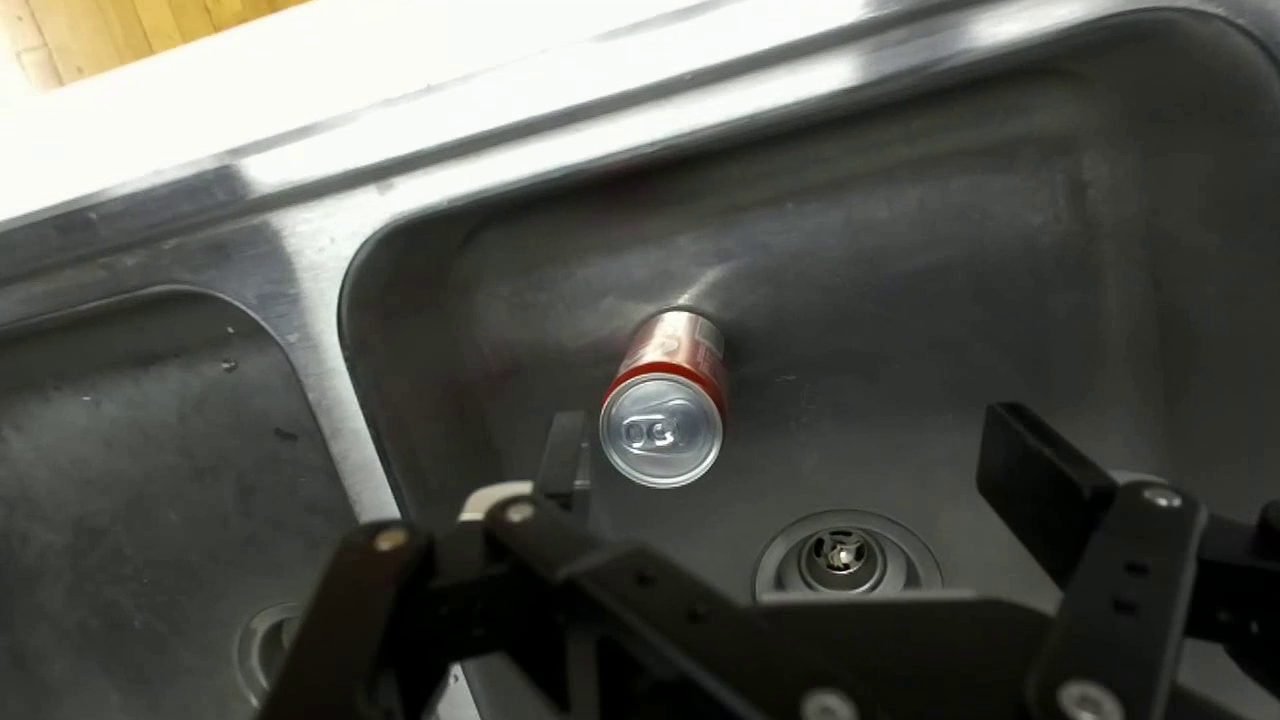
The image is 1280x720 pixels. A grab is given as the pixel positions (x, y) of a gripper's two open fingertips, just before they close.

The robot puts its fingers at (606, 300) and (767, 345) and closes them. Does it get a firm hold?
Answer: No

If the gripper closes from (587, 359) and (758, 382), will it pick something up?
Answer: Yes

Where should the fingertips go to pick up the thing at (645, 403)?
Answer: [[589, 384], [746, 422]]

